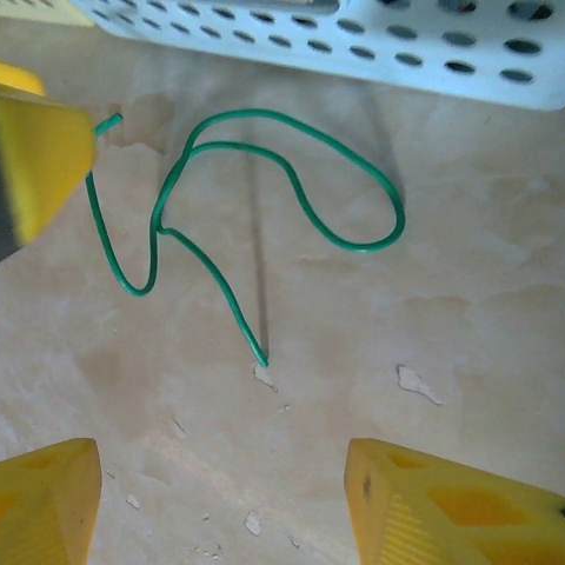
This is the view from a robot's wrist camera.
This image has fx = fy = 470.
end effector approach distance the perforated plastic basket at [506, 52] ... 5.9 centimetres.
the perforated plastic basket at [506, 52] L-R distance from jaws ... Right: 7.1 centimetres.
